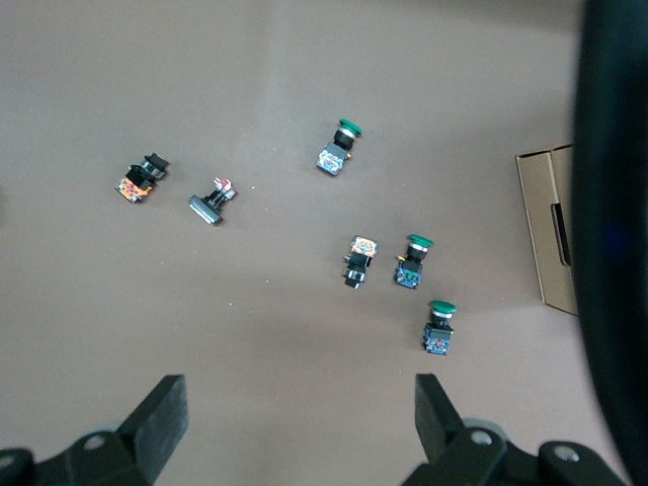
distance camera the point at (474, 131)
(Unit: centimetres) 60.4 cm.
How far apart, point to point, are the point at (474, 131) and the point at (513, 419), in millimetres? 477 mm.
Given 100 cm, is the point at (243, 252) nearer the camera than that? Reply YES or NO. YES.
